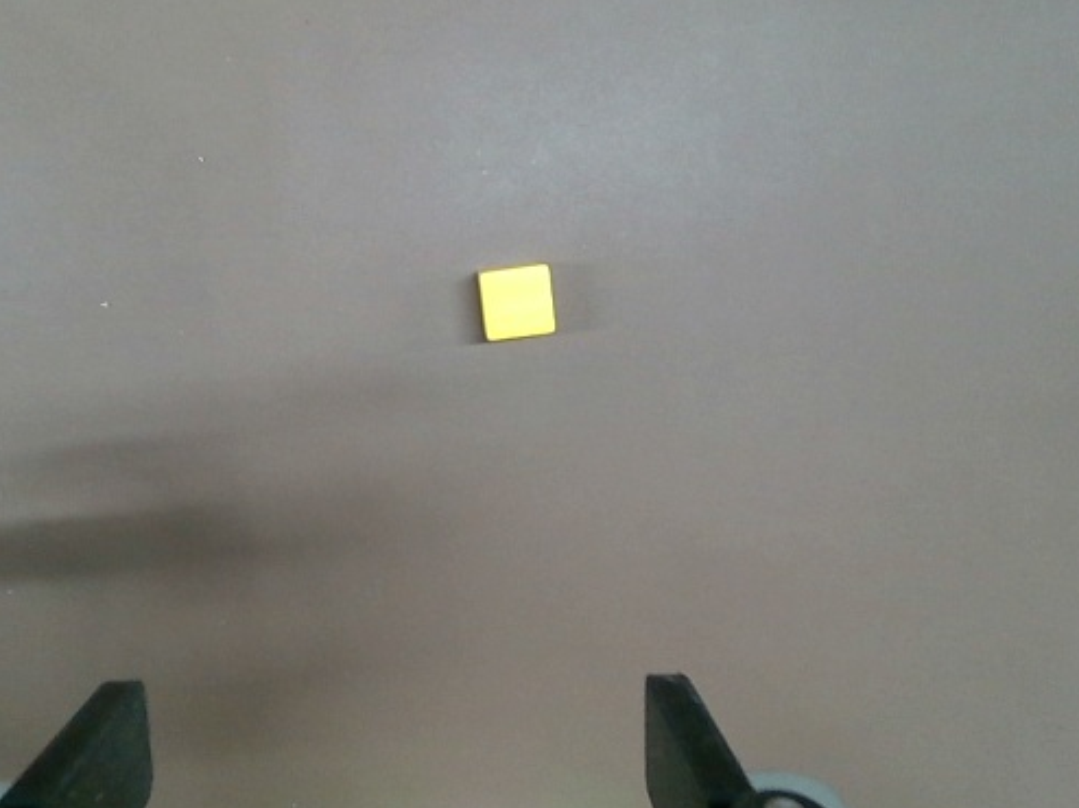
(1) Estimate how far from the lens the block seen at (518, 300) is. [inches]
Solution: 24.9 in
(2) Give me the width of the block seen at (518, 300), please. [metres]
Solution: 0.054 m
